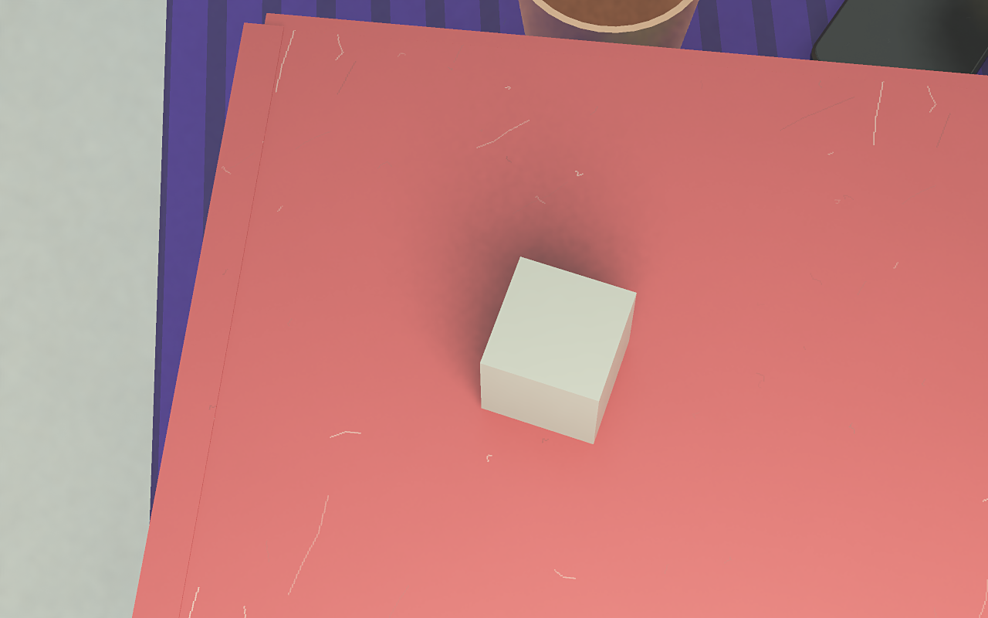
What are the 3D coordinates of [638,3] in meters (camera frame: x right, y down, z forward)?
(0.066, -0.139, 0.840)

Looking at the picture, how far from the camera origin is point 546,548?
1.244 feet

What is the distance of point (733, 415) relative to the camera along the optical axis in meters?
0.391

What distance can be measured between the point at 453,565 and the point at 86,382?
1.387 m

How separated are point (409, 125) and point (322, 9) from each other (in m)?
0.472

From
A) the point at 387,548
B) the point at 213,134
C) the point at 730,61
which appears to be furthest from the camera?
the point at 213,134

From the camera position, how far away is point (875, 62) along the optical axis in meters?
0.854

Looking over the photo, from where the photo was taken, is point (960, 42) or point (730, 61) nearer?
point (730, 61)

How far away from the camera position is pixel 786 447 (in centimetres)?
38.8

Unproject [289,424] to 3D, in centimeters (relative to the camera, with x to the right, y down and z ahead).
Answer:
(-4.4, 2.4, 39.1)

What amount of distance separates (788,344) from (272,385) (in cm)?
11.1

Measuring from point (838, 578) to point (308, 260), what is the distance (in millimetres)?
133

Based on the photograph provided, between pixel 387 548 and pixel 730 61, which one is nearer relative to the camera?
pixel 387 548

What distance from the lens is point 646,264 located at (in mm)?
406

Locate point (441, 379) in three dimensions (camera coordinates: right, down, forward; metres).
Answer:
(-0.011, 0.015, 0.395)

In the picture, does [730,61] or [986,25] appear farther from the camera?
[986,25]

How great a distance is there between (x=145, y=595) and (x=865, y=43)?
57.1 centimetres

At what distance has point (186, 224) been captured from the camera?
0.831 m

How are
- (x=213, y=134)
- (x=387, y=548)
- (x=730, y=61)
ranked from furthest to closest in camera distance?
1. (x=213, y=134)
2. (x=730, y=61)
3. (x=387, y=548)

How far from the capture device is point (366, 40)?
430mm

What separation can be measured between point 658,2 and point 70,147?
43.46 inches

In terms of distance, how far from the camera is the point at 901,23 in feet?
2.830

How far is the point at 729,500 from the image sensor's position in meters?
0.383
